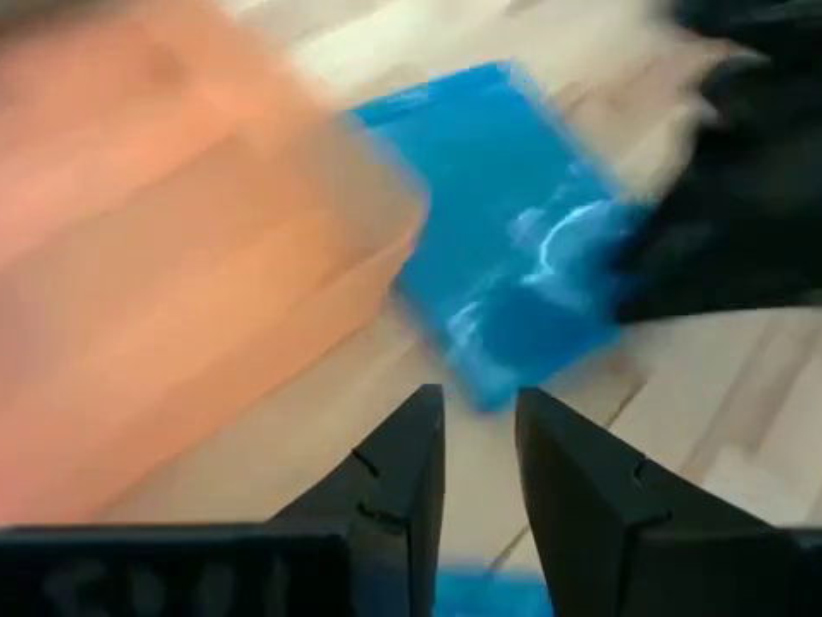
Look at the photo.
Prompt: What is the lateral distance, with direction, from the gripper tips to the orange tray at <137, 257>?
Response: left: 15.2 centimeters

Prompt: how far till the fingertips are even with the orange tray at <137, 257>
Response: 16.1 centimeters

